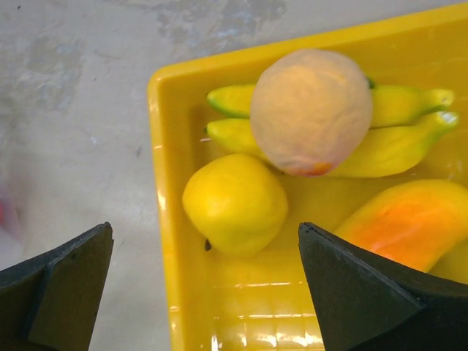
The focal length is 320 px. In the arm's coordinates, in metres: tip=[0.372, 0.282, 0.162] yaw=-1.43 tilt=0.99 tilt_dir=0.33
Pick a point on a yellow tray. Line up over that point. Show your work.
Yellow tray: pixel (155, 146)
Where the gripper would land: (234, 233)
Error right in the picture ≈ -0.061 m
Error up in the picture ≈ 0.065 m
Picture right, in the arm's axes = (cos(yaw), sin(yaw)) = (cos(-1.43), sin(-1.43)) = (0.140, -0.990)
Picture up, in the arm's axes = (-sin(yaw), cos(yaw)) = (0.990, 0.140)
Move = error right × picture right + error up × picture up = -0.061 × (0.140, -0.990) + 0.065 × (0.990, 0.140) = (0.056, 0.069) m
Target = tip + move = (0.372, 0.282) + (0.056, 0.069) = (0.428, 0.351) m
Length of the move = √(0.056² + 0.069²) = 0.089 m
Already lined up (within 0.02 m)? 0.089 ≥ 0.02, so no
